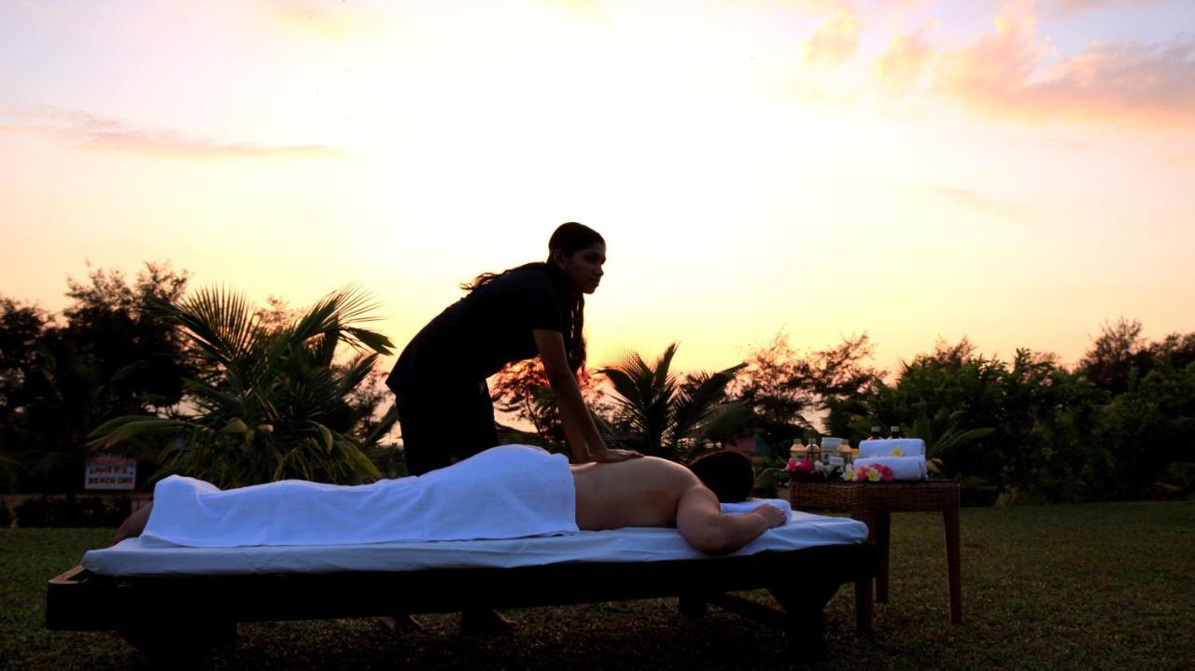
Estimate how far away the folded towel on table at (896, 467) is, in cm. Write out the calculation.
Edges: (854, 468), (927, 467)
Real size ≈ 31.4 cm
Size in pixels = √((927 - 854)² + (468 - 467)²) = 73 px
Focal length ≈ 940 px
Depth = focal length × real size / size in pixels = 940 × 31.4 / 73 = 404.3 cm
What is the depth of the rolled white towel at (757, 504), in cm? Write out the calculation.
Edges: (720, 504), (792, 515)
Real size ≈ 26.3 cm
Size in pixels = √((792 - 720)² + (515 - 504)²) = 73 px
Depth = focal length × real size / size in pixels = 940 × 26.3 / 73 = 338.7 cm
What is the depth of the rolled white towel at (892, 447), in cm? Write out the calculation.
Edges: (858, 448), (925, 446)
Real size ≈ 30.2 cm
Size in pixels = √((925 - 858)² + (448 - 446)²) = 67 px
Depth = focal length × real size / size in pixels = 940 × 30.2 / 67 = 423.7 cm
